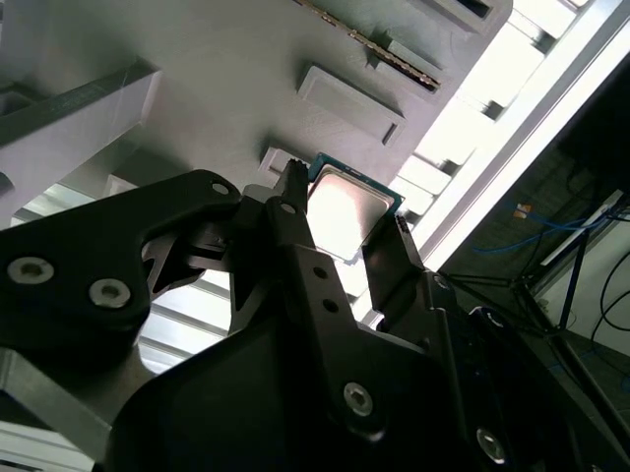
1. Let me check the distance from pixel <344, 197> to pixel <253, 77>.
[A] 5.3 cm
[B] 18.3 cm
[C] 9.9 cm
C
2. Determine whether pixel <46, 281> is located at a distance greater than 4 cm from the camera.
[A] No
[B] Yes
B
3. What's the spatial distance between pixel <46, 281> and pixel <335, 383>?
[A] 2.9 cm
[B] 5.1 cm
B
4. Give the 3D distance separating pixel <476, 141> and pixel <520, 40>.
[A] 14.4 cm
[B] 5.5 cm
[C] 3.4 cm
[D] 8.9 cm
B
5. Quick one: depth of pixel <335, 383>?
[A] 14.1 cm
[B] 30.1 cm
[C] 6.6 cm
C
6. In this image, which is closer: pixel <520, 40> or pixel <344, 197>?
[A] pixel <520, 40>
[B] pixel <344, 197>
B
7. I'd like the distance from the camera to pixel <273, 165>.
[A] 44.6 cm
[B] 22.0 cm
B
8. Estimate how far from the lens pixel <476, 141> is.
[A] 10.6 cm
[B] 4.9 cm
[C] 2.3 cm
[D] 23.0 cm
D
